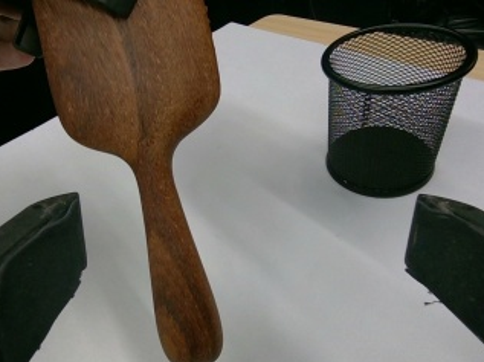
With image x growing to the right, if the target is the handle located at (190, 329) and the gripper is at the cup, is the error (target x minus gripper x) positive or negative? negative
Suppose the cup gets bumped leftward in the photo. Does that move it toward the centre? yes
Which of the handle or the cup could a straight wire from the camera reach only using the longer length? the cup
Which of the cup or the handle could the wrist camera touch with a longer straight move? the cup
